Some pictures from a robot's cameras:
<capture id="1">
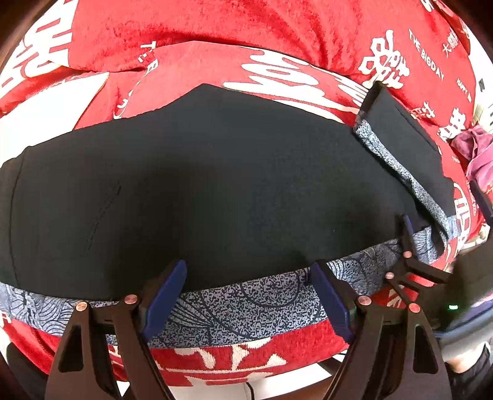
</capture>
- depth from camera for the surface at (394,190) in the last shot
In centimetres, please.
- Approx. 17.1 cm
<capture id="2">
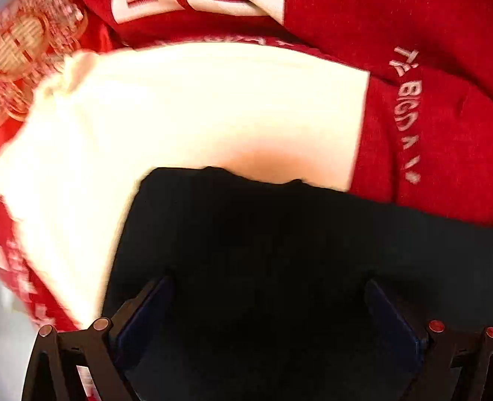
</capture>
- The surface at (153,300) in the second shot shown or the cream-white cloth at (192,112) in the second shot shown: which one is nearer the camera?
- The surface at (153,300) in the second shot shown
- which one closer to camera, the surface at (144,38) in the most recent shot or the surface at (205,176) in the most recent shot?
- The surface at (205,176) in the most recent shot
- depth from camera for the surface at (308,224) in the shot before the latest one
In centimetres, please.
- Approx. 13.5 cm
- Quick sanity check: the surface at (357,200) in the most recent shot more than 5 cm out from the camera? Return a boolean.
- True
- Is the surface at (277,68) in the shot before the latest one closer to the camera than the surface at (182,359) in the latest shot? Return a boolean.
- False
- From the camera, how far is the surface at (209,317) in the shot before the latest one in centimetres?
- Approx. 9.9 cm
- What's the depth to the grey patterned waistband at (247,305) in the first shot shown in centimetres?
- Approx. 10.6 cm
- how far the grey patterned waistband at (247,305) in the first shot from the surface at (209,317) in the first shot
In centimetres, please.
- Approx. 2.4 cm
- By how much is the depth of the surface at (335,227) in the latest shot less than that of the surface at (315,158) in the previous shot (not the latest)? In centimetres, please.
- 4.3 cm
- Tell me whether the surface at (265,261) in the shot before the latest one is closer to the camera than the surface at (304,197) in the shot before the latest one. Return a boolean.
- True
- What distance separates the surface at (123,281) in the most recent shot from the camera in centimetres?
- Approx. 11.4 cm
